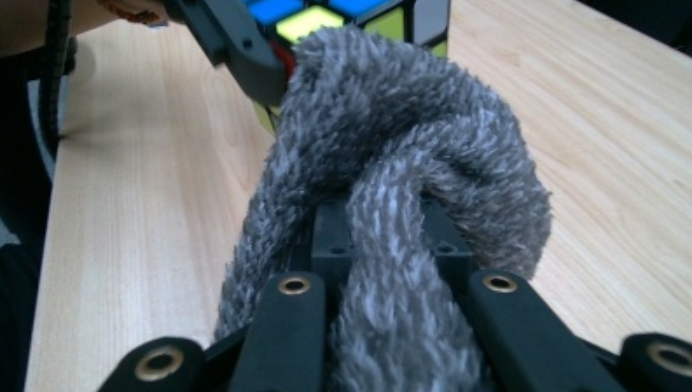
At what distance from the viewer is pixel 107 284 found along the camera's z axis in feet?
0.692

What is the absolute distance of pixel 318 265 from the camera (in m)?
0.077

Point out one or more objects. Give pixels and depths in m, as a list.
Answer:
- cloth [394, 205]: 0.084 m
- cube [341, 13]: 0.110 m

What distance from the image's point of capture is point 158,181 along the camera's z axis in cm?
26.3

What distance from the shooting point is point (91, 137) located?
0.291 m

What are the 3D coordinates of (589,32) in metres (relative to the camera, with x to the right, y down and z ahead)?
(0.277, -0.186, 0.430)

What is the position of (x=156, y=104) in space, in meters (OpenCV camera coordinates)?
(-0.162, -0.078, 0.322)

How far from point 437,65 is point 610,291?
19.9 centimetres

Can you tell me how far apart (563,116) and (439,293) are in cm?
31.8

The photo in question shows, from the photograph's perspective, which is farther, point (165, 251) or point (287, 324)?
point (165, 251)

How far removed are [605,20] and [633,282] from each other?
1.230 ft

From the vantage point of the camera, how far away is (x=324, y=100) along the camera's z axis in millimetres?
82

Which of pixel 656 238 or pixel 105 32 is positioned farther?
pixel 105 32

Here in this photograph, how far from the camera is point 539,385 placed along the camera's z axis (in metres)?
0.049

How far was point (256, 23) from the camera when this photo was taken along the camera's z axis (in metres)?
0.104

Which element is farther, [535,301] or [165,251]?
[165,251]

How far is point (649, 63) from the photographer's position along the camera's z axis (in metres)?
0.387

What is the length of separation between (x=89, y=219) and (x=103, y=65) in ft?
0.643
